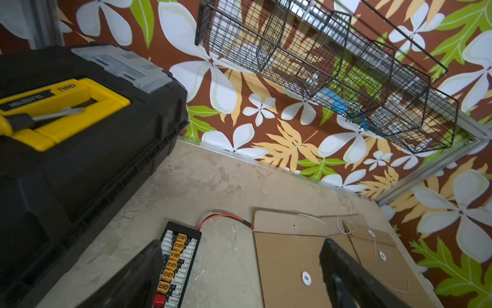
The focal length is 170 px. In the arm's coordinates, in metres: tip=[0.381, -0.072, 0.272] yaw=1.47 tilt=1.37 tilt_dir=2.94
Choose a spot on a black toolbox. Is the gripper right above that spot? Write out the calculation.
Black toolbox: pixel (67, 186)
Where the gripper would land: below the picture
Error right in the picture ≈ -0.139 m
Error up in the picture ≈ 0.066 m
Picture right, in the arm's axes = (cos(yaw), sin(yaw)) = (cos(1.47), sin(1.47)) = (0.101, 0.995)
Picture up, in the arm's axes = (-sin(yaw), cos(yaw)) = (-0.995, 0.101)
Move = error right × picture right + error up × picture up = -0.139 × (0.101, 0.995) + 0.066 × (-0.995, 0.101) = (-0.080, -0.132) m
New position = tip + move = (0.381, -0.072) + (-0.080, -0.132) = (0.301, -0.204) m
Distance to move = √((-0.080)² + (-0.132)²) = 0.154 m
Lined up (within 0.02 m)? 0.154 ≥ 0.02, so no
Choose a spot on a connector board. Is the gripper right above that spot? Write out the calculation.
Connector board: pixel (180, 240)
Where the gripper would land: below the picture
Error right in the picture ≈ -0.012 m
Error up in the picture ≈ 0.101 m
Picture right, in the arm's axes = (cos(yaw), sin(yaw)) = (cos(1.47), sin(1.47)) = (0.101, 0.995)
Picture up, in the arm's axes = (-sin(yaw), cos(yaw)) = (-0.995, 0.101)
Move = error right × picture right + error up × picture up = -0.012 × (0.101, 0.995) + 0.101 × (-0.995, 0.101) = (-0.102, -0.002) m
New position = tip + move = (0.381, -0.072) + (-0.102, -0.002) = (0.279, -0.074) m
Distance to move = √((-0.102)² + (-0.002)²) = 0.102 m
Lined up (within 0.02 m)? 0.102 ≥ 0.02, so no
